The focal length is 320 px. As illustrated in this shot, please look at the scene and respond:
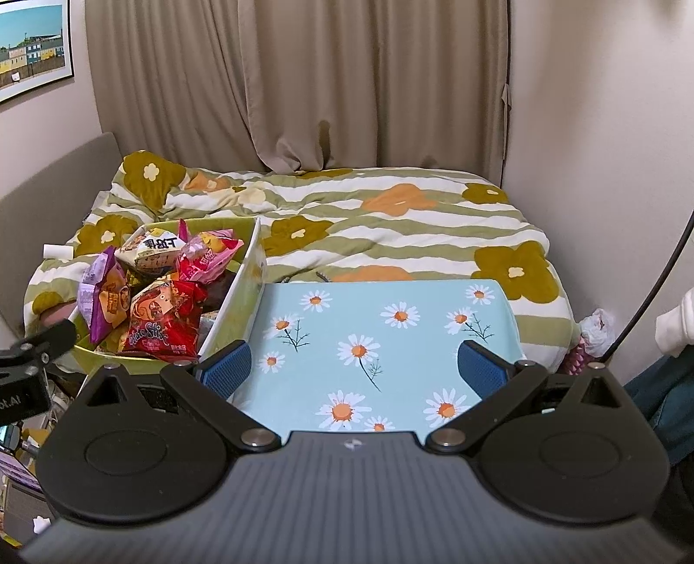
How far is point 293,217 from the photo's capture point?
1.138 metres

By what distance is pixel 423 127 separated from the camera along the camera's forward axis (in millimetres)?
1452

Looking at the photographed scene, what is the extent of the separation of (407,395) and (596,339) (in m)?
0.736

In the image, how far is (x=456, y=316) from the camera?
0.500 meters

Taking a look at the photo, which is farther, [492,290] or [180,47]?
[180,47]

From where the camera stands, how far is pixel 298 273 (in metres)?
0.897

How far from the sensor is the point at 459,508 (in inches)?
1.48

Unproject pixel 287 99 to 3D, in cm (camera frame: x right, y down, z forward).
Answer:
(-29.4, -76.7, 132.2)

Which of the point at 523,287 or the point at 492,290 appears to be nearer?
the point at 492,290

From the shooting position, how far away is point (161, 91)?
4.182 ft

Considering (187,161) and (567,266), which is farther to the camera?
(187,161)

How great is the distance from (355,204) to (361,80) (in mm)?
637

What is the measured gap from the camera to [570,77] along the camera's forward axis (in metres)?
0.800

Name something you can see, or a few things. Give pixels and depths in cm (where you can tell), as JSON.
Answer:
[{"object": "wall", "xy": [607, 152], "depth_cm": 70.9}, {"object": "flowered striped quilt", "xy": [390, 221], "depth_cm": 108.4}, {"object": "small white tube", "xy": [57, 250]}]

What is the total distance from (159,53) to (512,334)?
181.4 centimetres

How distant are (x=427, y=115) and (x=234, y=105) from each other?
0.939 m

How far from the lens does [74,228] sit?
1047 millimetres

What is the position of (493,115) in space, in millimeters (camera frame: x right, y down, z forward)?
(695, -740, 1353)
